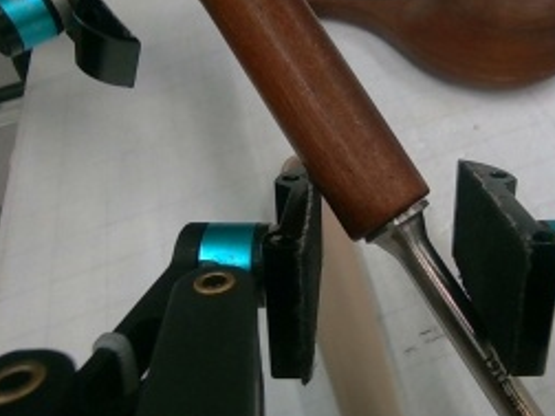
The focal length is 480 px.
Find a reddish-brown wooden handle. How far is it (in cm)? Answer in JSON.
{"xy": [366, 177], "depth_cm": 9.1}
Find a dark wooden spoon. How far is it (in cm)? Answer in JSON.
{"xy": [492, 34], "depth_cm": 23.9}
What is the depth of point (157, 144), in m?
0.236
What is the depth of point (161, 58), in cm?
27.8
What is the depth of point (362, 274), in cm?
16.6
